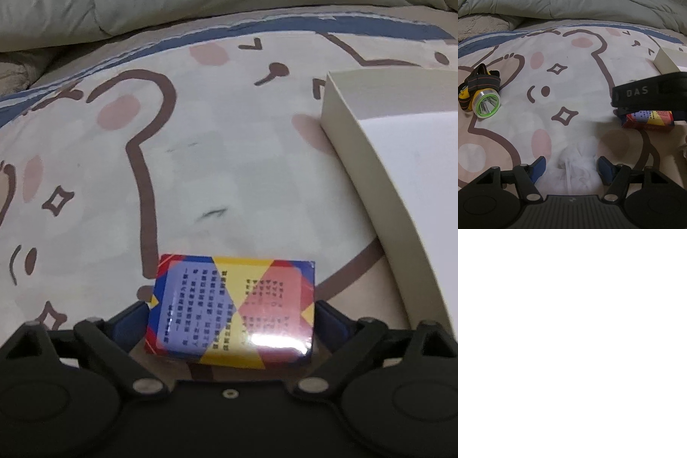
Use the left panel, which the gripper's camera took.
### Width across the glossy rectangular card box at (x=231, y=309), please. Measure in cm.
Around 5.2 centimeters, I'd say.

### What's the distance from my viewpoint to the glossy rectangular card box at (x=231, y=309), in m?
The camera is 0.126 meters from the glossy rectangular card box at (x=231, y=309).

